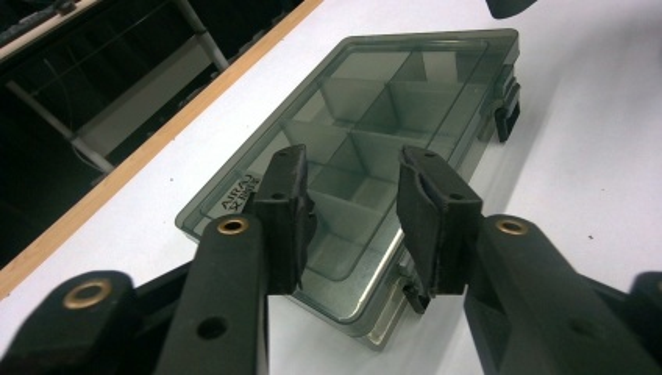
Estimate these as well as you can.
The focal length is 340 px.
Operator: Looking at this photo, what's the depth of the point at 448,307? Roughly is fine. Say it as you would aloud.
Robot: one hundred fifty-nine millimetres
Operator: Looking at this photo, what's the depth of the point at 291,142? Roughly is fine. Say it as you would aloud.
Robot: two hundred forty-four millimetres
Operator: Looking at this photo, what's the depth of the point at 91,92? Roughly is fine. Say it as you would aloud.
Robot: one thousand five hundred sixty-two millimetres
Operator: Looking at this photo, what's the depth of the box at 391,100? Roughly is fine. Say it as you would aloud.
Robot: two hundred twenty-nine millimetres
